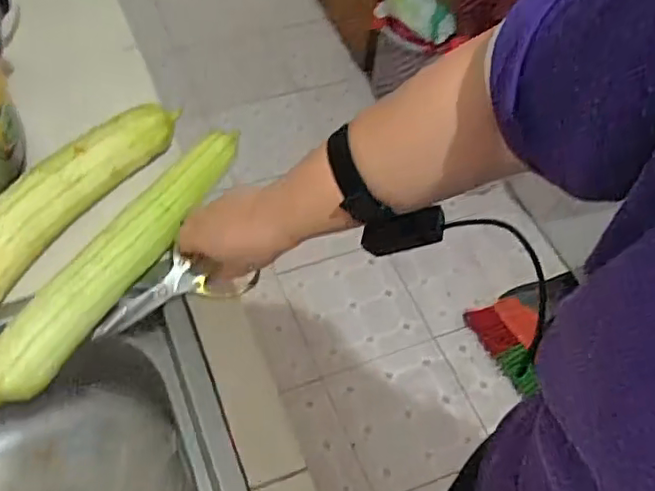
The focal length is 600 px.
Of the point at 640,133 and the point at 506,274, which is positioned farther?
the point at 506,274

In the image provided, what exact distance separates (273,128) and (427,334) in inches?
28.88

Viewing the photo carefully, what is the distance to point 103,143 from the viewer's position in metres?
0.635

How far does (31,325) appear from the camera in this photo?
0.510 meters

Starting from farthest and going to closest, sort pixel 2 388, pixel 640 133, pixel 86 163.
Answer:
1. pixel 86 163
2. pixel 2 388
3. pixel 640 133

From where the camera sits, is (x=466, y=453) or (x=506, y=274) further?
(x=506, y=274)

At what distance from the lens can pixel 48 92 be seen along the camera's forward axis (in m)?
1.031

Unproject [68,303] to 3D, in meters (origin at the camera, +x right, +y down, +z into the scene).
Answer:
(-0.235, 0.052, 0.529)

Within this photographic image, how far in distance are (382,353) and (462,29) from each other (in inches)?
32.50

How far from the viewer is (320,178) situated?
1.645 ft

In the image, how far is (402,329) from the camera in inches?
56.56

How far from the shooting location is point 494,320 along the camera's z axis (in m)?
1.418

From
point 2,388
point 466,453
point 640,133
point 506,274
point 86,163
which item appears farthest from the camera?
point 506,274

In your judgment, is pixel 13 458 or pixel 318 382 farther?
pixel 318 382

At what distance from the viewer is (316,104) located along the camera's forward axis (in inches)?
70.10

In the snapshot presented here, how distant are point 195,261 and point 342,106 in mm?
1232

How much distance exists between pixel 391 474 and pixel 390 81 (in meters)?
0.976

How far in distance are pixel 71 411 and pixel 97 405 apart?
29 millimetres

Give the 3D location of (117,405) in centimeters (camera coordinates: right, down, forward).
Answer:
(-24.2, 18.4, 67.0)

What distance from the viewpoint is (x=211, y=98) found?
168.1 cm

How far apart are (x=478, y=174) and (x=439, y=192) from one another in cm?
3.1

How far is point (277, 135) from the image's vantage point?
172.8cm

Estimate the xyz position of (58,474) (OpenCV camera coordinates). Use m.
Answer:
(-0.304, 0.259, 0.648)
